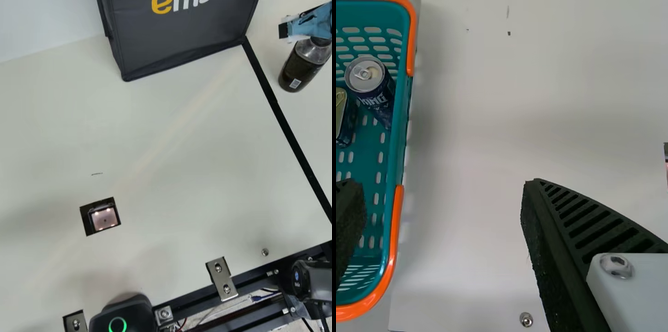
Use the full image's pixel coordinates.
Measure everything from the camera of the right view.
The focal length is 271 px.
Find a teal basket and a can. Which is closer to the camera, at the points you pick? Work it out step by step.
Teal basket: at (398, 138), depth ≈ 27.9 cm
Can: at (366, 75), depth ≈ 35.3 cm
Comparison: 27.9 < 35.3
Closer to the camera: teal basket
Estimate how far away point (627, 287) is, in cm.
6.1
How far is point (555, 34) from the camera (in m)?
0.367
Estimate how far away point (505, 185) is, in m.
0.324
